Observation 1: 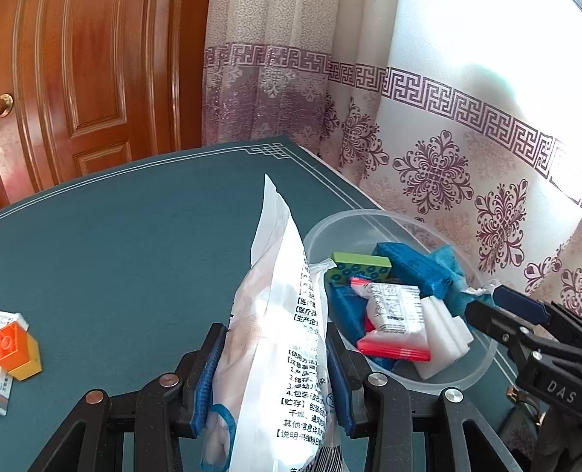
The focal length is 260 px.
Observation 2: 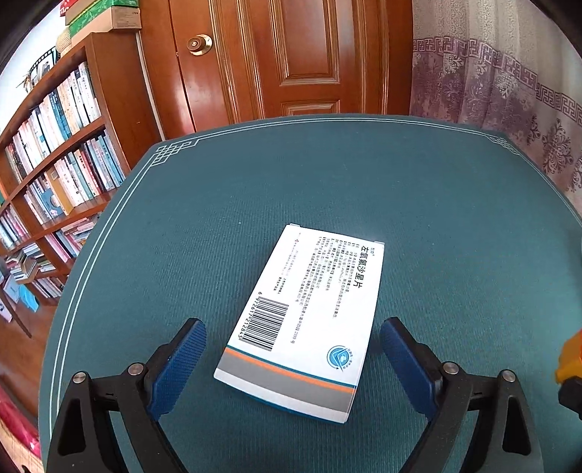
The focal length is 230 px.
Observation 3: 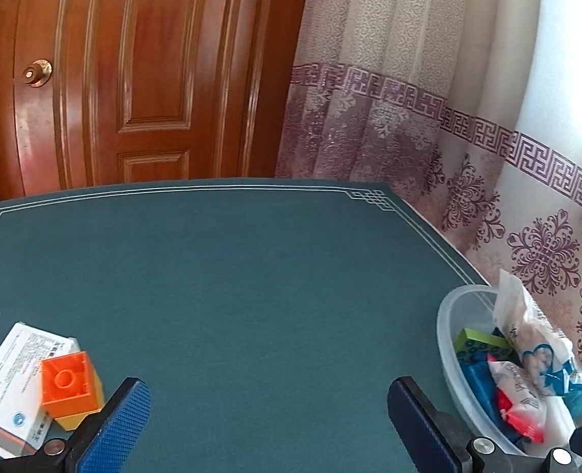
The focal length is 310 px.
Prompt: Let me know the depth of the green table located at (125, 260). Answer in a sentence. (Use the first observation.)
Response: By my estimate, the green table located at (125, 260) is 23.9cm from the camera.

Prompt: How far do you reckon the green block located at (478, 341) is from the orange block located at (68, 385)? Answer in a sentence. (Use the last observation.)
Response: The orange block located at (68, 385) lies at a distance from the green block located at (478, 341) of about 31.7cm.

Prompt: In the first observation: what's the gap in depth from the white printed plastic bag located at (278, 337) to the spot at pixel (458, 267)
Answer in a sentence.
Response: The depth offset of the spot at pixel (458, 267) relative to the white printed plastic bag located at (278, 337) is 16.3cm.

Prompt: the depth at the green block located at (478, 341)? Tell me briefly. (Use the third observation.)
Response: The depth of the green block located at (478, 341) is 23.5cm.

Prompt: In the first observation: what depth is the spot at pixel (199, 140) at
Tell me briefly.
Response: The spot at pixel (199, 140) sits 80.8cm from the camera.

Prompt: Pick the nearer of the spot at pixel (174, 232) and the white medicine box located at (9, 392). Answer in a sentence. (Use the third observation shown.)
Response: Between the spot at pixel (174, 232) and the white medicine box located at (9, 392), the one that comes first in depth is the white medicine box located at (9, 392).

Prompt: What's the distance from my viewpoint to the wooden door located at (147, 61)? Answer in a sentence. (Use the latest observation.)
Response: The z-distance from the camera to the wooden door located at (147, 61) is 62.3cm.

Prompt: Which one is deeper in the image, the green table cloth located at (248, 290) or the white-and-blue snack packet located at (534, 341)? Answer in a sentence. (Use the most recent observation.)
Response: Comparing how far the white-and-blue snack packet located at (534, 341) and the green table cloth located at (248, 290) are from the camera, the farther is the green table cloth.

